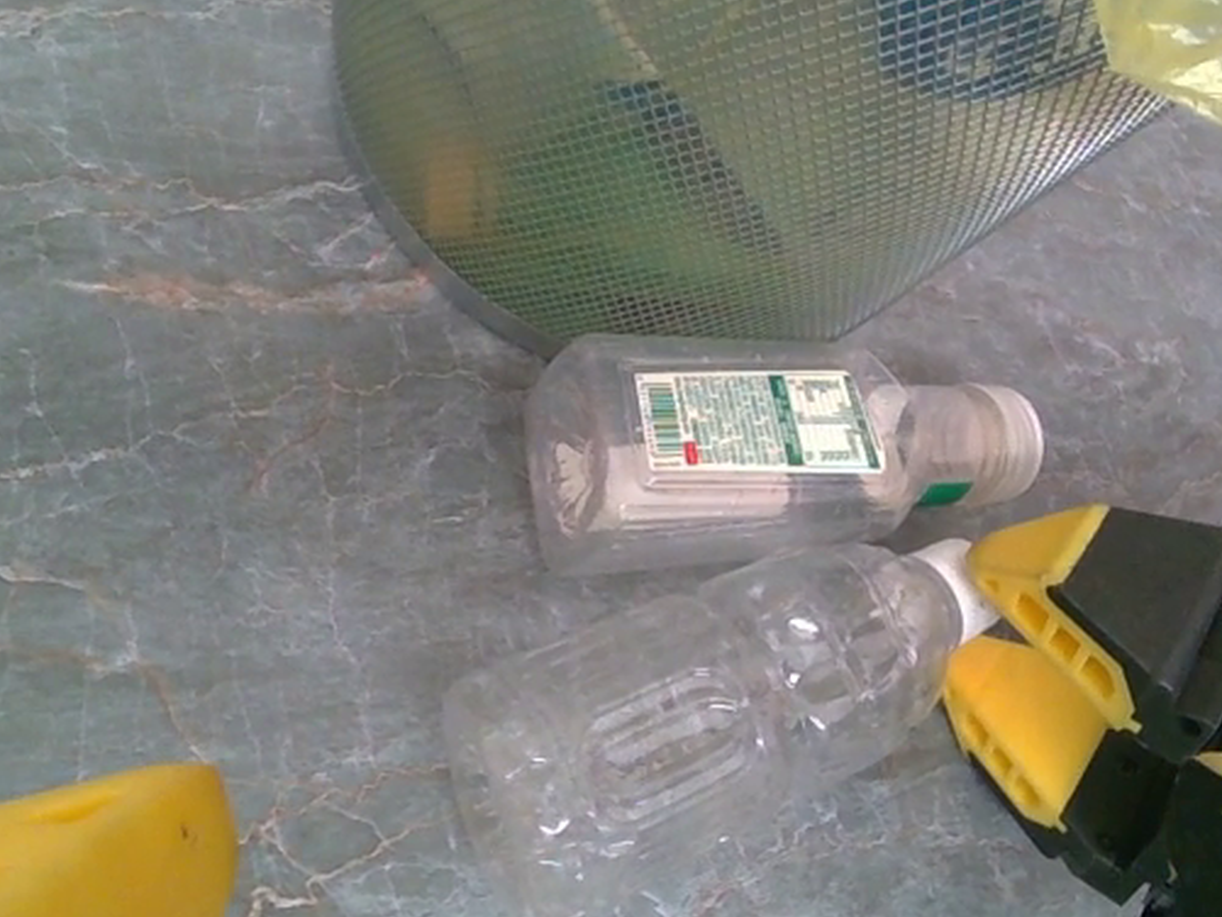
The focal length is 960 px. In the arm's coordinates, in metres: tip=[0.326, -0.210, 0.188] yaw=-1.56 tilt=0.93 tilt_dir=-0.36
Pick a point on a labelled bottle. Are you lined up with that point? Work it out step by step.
Labelled bottle: at (730, 449)
Where the gripper would land, going straight down: (399, 836)
Error right in the image ~ 0.063 m
Error up in the image ~ 0.091 m
Image right, in the arm's axes = (cos(yaw), sin(yaw)) = (cos(-1.56), sin(-1.56)) = (0.011, -1.000)
Image up, in the arm's axes = (-sin(yaw), cos(yaw)) = (1.000, 0.011)
Move = error right * image right + error up * image up = 0.063 * (0.011, -1.000) + 0.091 * (1.000, 0.011) = (0.092, -0.062) m
New position = tip + move = (0.326, -0.210) + (0.092, -0.062) = (0.418, -0.272) m
Length of the move = sqrt(0.092**2 + (-0.062)**2) = 0.111 m
Lined up (within 0.02 m)? 0.111 >= 0.02, so no
